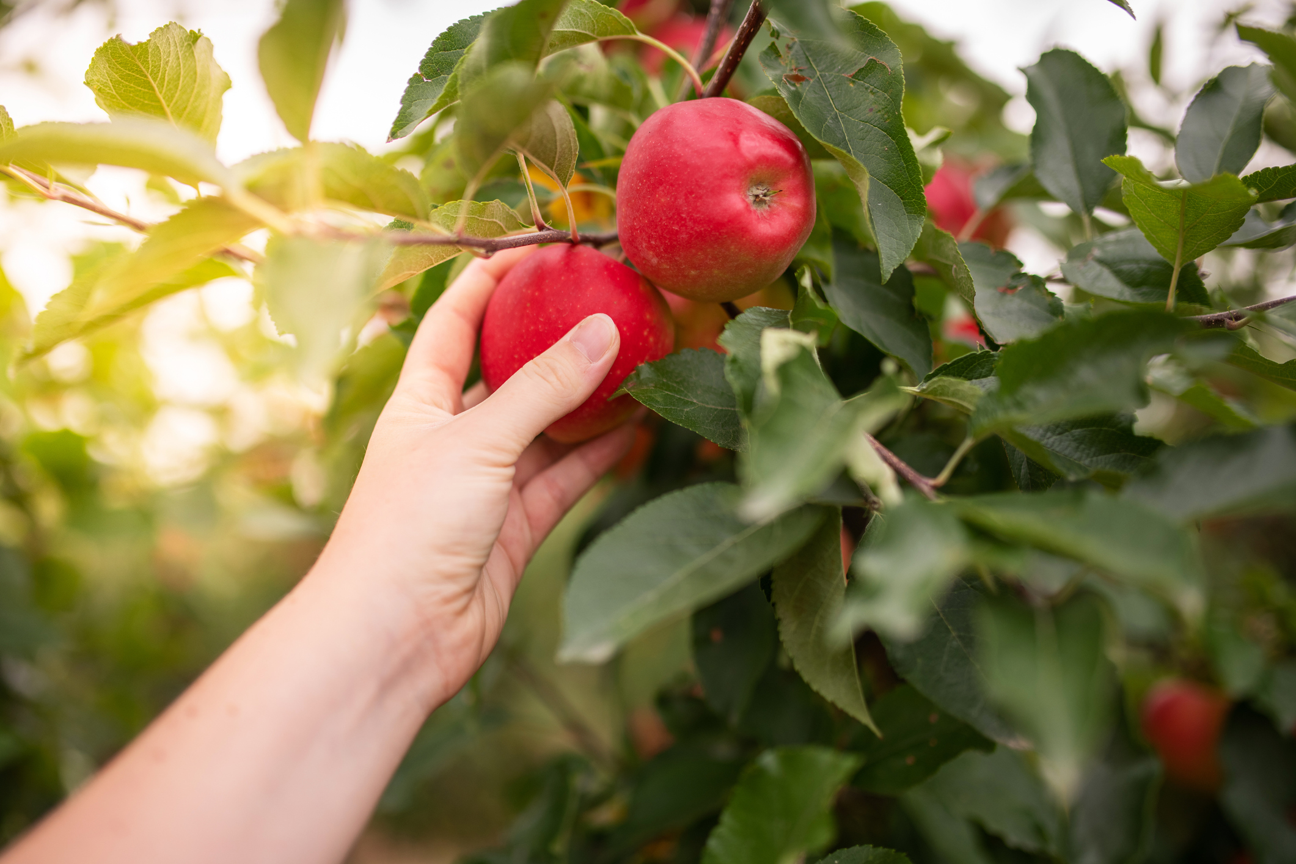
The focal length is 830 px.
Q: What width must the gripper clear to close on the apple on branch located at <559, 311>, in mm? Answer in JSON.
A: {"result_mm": 70}
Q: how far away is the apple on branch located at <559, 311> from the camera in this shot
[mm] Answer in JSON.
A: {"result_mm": 307}
